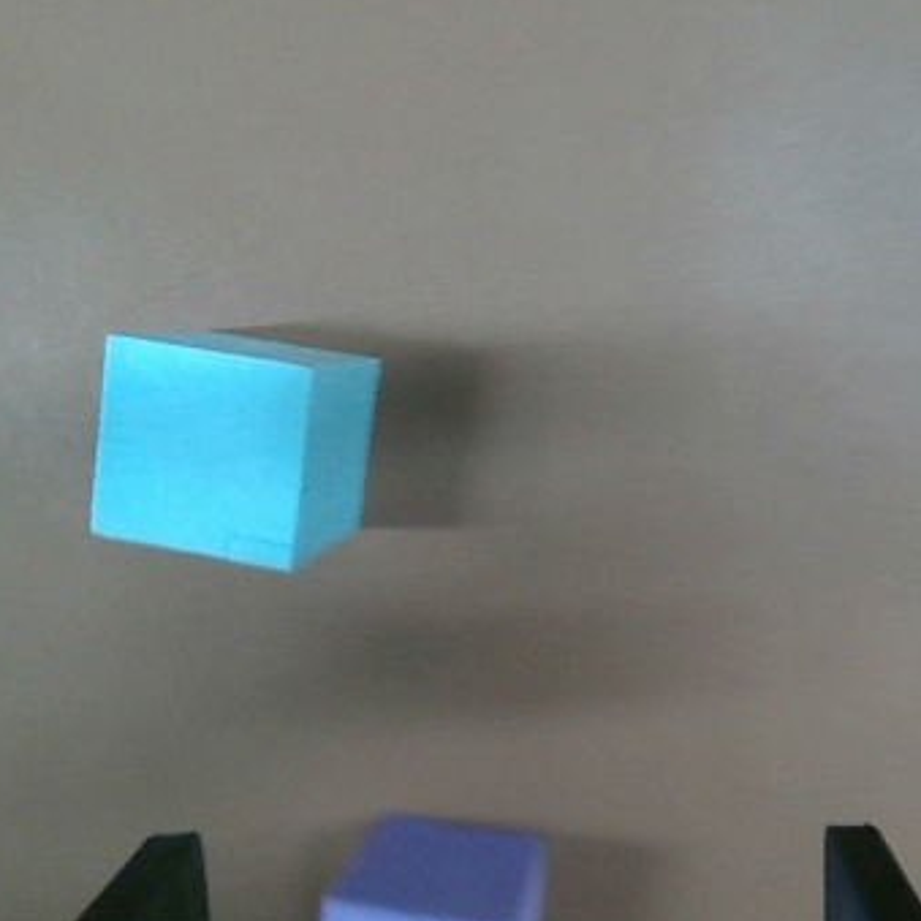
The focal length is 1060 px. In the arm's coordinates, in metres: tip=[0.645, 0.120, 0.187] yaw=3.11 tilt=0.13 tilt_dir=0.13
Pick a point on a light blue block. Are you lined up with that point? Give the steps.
Light blue block: pixel (433, 916)
Spot straight below the gripper: (624, 563)
Offset right in the picture ~ -0.049 m
Offset up in the picture ~ -0.090 m
Picture right, in the arm's axes = (cos(yaw), sin(yaw)) = (cos(3.11), sin(3.11)) = (-1.000, 0.032)
Picture up, in the arm's axes = (-sin(yaw), cos(yaw)) = (-0.032, -1.000)
Move = offset right * picture right + offset up * picture up = -0.049 * (-1.000, 0.032) + (-0.090) * (-0.032, -1.000) = (0.052, 0.088) m
Target = tip + move = (0.645, 0.120) + (0.052, 0.088) = (0.697, 0.208) m
Distance to move = sqrt(0.052**2 + 0.088**2) = 0.102 m
Lined up (within 0.02 m)? 0.102 >= 0.02, so no
